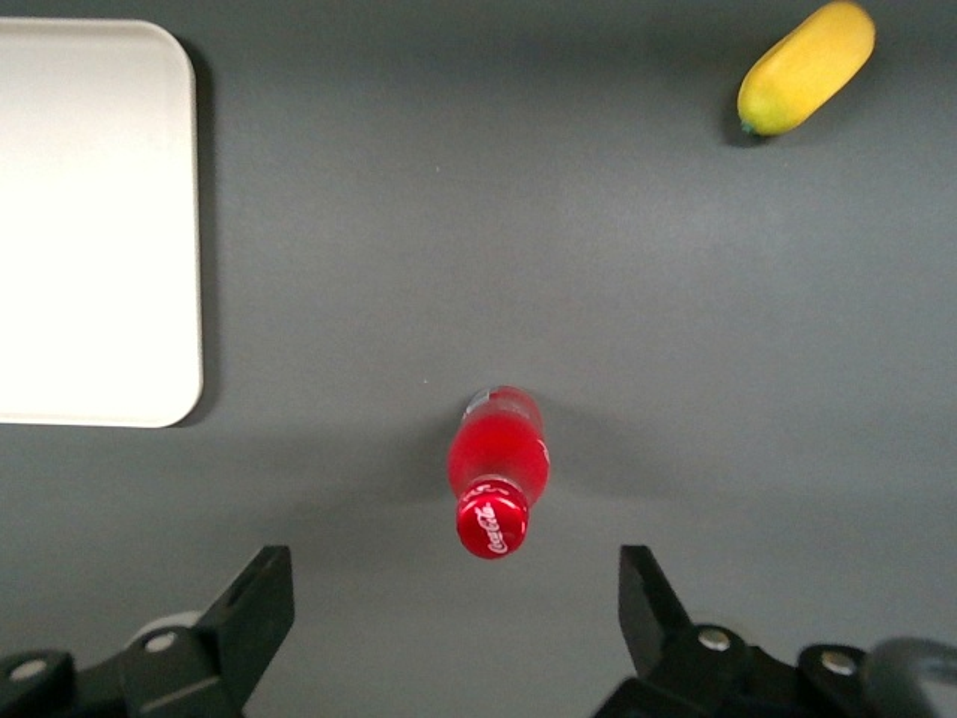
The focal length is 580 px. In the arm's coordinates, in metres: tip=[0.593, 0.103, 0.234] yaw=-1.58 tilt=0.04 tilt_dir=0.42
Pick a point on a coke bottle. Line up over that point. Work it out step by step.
Coke bottle: at (497, 455)
Spot straight below the gripper: (467, 469)
Gap right in the picture ≈ 0.013 m
Gap up in the picture ≈ 0.001 m
Picture right, in the arm's axes = (cos(yaw), sin(yaw)) = (cos(-1.58), sin(-1.58)) = (-0.009, -1.000)
Picture up, in the arm's axes = (-sin(yaw), cos(yaw)) = (1.000, -0.009)
Move = gap right × picture right + gap up × picture up = 0.013 × (-0.009, -1.000) + 0.001 × (1.000, -0.009) = (0.001, -0.013) m
Goal = tip + move = (0.593, 0.103) + (0.001, -0.013) = (0.594, 0.090) m
Distance to move = √(0.001² + (-0.013)²) = 0.013 m
Lined up to begin with (within 0.02 m)? 0.013 < 0.02, so yes
